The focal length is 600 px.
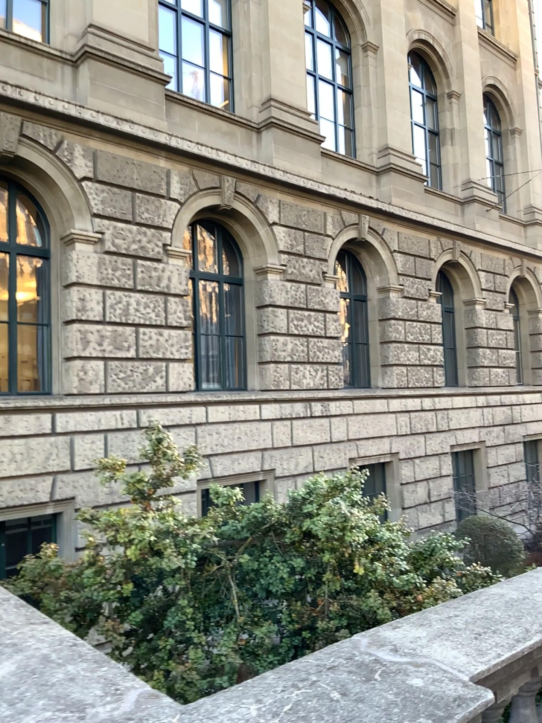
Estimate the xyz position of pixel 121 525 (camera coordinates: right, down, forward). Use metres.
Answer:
(-0.64, 0.74, 2.59)

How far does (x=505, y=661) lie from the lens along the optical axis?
147 centimetres

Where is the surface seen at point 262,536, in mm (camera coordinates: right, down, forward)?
(-37, 934, 3076)

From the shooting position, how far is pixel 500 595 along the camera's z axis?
1.88 meters

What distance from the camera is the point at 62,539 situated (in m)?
3.42

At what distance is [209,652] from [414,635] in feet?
4.33

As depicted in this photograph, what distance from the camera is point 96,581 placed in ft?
9.05

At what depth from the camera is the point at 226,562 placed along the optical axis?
113 inches

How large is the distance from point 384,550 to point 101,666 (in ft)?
5.82

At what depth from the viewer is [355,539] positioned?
279cm

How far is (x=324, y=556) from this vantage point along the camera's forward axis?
2783 millimetres

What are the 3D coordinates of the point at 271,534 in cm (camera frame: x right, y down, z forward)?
(1, 93, 311)

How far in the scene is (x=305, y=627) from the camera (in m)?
2.82

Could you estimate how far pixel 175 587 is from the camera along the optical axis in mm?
2678
